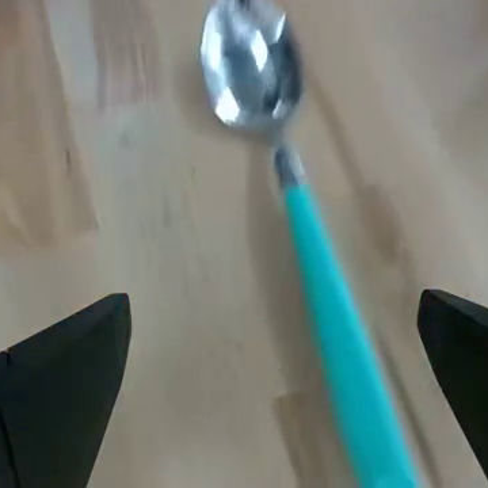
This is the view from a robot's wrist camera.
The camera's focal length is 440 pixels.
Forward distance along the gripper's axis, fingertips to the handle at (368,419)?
1.9 cm
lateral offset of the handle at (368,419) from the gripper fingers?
Right 3.1 cm
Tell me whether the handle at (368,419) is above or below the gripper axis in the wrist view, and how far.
Down 5.0 cm
